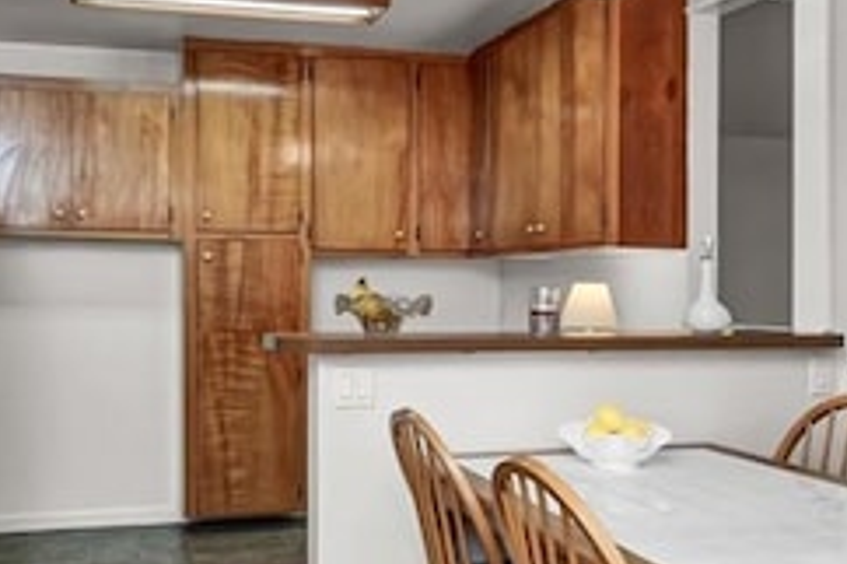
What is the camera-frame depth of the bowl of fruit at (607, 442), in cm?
234.0
